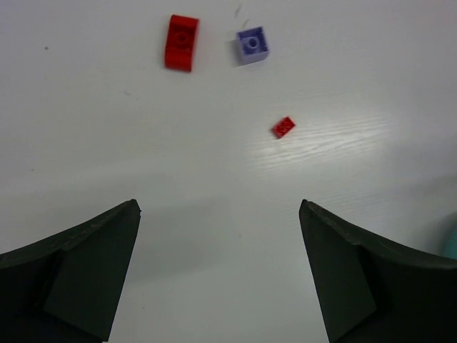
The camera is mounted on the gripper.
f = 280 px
> If the red lego located at (181, 38) were pushed sideways until it fit snugly against the lilac lego located at (253, 48), which way would it travel in the photo, left or right?
right
> Scanning the image left to right, which of the red lego located at (181, 38) or the lilac lego located at (253, 48) would the arm reach last?
the lilac lego
